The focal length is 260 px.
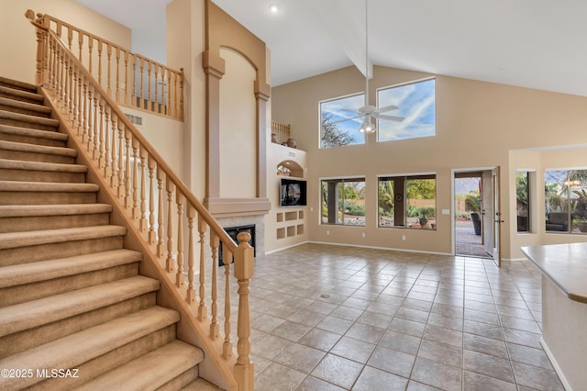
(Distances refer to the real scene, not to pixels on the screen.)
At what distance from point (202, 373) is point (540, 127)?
7.66 m

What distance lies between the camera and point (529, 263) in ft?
19.1

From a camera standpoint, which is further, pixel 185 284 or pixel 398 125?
pixel 398 125

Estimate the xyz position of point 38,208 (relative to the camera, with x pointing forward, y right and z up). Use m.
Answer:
(2.00, -1.95, -0.10)

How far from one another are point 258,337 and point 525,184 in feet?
24.5

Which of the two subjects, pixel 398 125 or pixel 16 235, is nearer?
pixel 16 235

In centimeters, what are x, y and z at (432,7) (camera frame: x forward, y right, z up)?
(388, 205, 277)

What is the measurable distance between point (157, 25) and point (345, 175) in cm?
616

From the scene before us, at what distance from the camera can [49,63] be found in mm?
3490

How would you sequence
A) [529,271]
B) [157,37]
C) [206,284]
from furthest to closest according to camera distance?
1. [157,37]
2. [529,271]
3. [206,284]

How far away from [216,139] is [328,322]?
154 inches

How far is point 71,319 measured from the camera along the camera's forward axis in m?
1.61

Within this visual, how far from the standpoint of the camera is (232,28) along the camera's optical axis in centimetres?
571

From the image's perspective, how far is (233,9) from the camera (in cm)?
547

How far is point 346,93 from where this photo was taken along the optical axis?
816 centimetres

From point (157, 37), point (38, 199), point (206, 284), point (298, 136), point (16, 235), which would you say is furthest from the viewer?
point (298, 136)

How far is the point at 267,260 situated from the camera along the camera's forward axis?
20.9ft

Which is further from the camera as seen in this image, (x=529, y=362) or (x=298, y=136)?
(x=298, y=136)

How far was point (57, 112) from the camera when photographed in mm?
3086

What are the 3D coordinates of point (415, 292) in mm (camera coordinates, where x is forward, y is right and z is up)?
(4125, 1905, -1517)

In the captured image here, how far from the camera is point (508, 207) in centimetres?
610

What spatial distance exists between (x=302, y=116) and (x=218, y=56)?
3977 mm

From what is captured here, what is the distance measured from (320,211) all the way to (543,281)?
6231 mm
